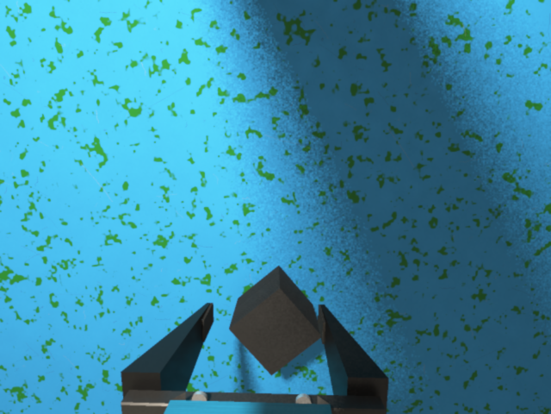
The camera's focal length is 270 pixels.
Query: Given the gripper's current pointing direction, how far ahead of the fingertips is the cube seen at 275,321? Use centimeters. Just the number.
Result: 0.8
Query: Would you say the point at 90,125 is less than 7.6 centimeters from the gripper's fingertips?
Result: No.
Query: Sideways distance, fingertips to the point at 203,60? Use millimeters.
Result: 46 to the left
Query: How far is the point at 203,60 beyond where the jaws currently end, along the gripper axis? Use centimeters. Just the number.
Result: 5.3
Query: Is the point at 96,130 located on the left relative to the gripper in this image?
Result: Yes.
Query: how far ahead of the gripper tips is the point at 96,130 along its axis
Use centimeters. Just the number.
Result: 4.9
